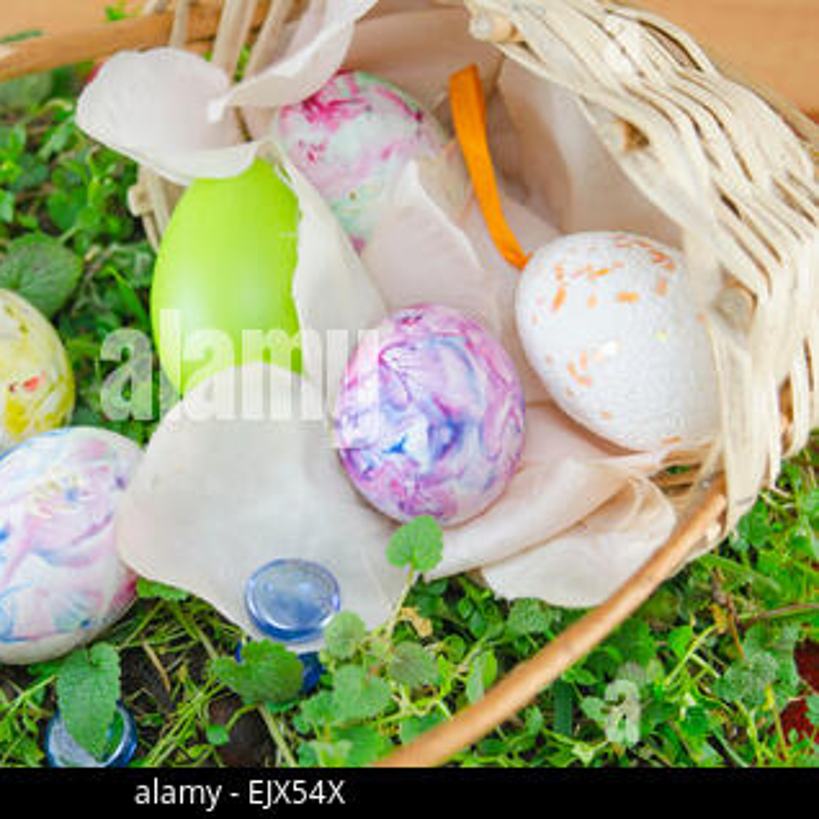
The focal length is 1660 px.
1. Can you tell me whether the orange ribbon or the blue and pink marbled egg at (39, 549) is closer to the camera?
blue and pink marbled egg
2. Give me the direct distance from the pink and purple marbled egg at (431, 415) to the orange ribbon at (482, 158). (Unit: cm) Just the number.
8.8
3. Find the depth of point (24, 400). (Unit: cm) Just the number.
40.7
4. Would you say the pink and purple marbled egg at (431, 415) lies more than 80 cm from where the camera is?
no
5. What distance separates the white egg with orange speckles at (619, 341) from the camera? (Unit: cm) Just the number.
36.7
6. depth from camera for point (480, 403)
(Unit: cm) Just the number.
37.1
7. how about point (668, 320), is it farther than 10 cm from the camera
yes
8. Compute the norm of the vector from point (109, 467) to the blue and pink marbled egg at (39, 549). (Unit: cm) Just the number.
2.7
